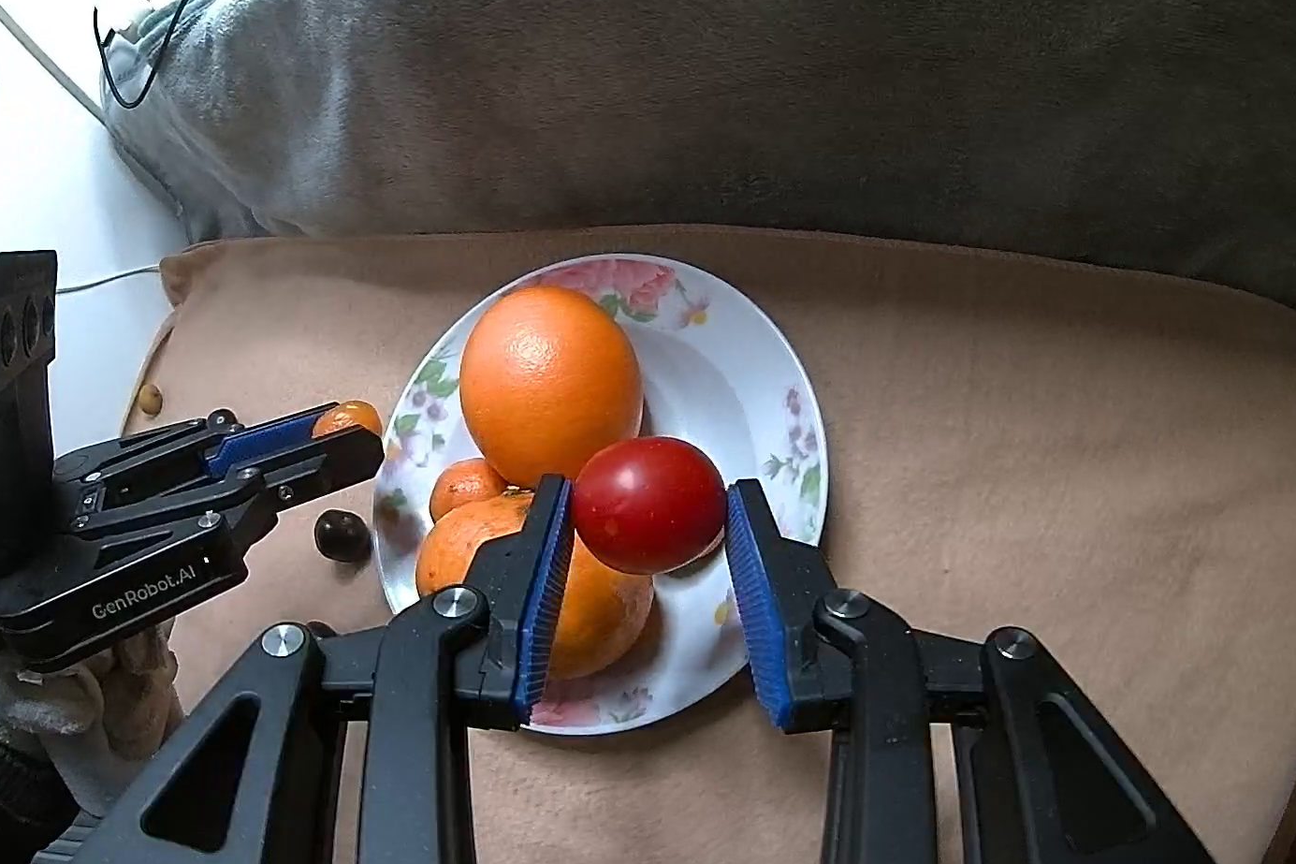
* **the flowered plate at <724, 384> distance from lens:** 20 centimetres.
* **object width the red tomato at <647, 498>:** 3 centimetres.
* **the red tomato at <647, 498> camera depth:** 11 centimetres.
